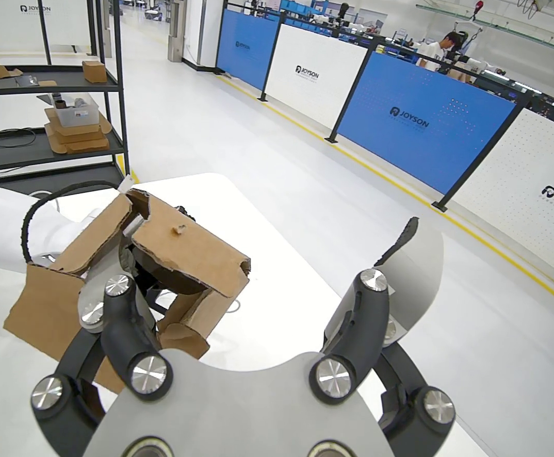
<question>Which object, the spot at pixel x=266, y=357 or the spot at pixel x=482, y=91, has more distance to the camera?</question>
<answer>Between the spot at pixel x=482, y=91 and the spot at pixel x=266, y=357, the one that lies farther from the camera is the spot at pixel x=482, y=91.</answer>
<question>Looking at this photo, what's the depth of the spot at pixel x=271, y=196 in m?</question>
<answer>From the viewpoint of this photo, the spot at pixel x=271, y=196 is 1.88 m away.</answer>
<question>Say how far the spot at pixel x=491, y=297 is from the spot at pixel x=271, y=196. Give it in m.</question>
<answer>Taking depth into account, the spot at pixel x=491, y=297 and the spot at pixel x=271, y=196 are 1.72 m apart.</answer>
